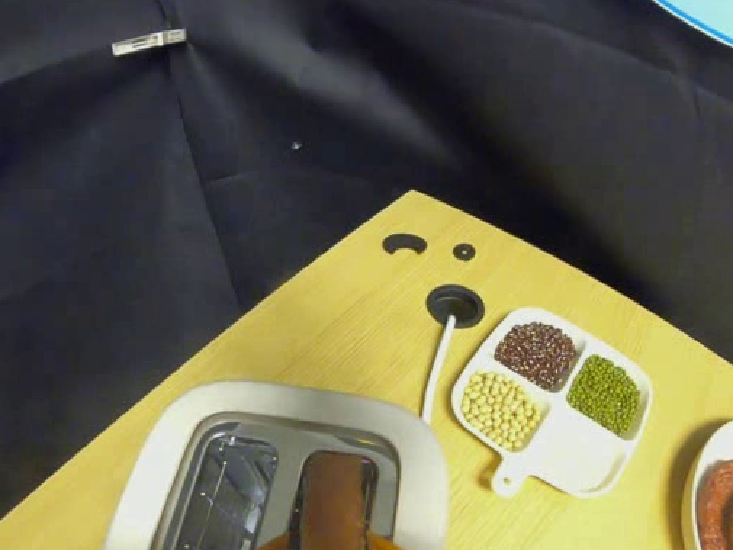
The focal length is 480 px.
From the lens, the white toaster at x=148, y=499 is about 150 millimetres away.
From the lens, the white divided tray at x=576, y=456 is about 318 millimetres away.
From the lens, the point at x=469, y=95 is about 500 millimetres away.
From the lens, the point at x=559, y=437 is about 330 millimetres away.
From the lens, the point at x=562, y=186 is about 502 millimetres away.
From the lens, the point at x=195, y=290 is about 757 millimetres away.
